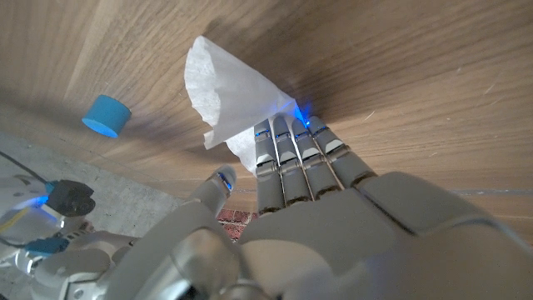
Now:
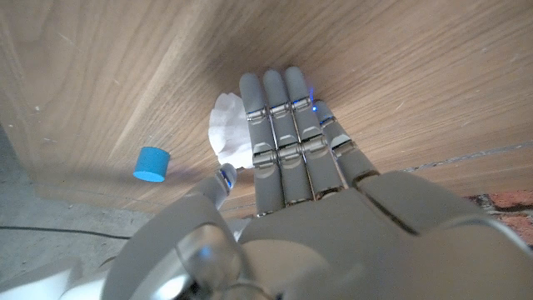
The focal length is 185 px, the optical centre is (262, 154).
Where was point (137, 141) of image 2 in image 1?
[93, 85]
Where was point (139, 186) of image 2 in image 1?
[102, 141]
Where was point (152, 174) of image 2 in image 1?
[103, 126]
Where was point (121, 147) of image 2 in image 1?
[75, 89]
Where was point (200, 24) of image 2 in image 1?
out of view
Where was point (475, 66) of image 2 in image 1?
[448, 90]
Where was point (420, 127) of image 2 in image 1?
[388, 147]
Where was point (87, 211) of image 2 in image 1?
[49, 155]
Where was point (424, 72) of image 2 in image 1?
[396, 83]
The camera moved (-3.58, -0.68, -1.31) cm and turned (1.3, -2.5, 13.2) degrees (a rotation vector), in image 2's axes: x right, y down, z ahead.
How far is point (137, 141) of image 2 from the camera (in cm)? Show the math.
In image 1: (93, 85)
Lens distortion: small
With the camera's turn undone = (93, 85) rotated by (-1.3, 2.5, -13.2) degrees = (98, 130)
Shift in x = 98 − 137 = -39 px
Pixels from centre = 98 − 262 = -164 px
Depth = (focal length × move right − pixels from centre × move ahead) / shift = (185 × (-3.58) − (-164) × (-1.31)) / (-39) = (-662.3 − 214.84) / (-39) = -877.14 / (-39) = 22.5 cm
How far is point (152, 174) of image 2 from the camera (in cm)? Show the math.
In image 1: (103, 126)
Lens distortion: small
With the camera's turn undone = (103, 126) rotated by (-1.3, 2.5, -13.2) degrees = (115, 166)
Shift in x = 115 − 152 = -37 px
Pixels from centre = 115 − 262 = -147 px
Depth = (focal length × move right − pixels from centre × move ahead) / shift = (185 × (-3.58) − (-147) × (-1.31)) / (-37) = (-662.3 − 192.57) / (-37) = -854.87 / (-37) = 23.1 cm
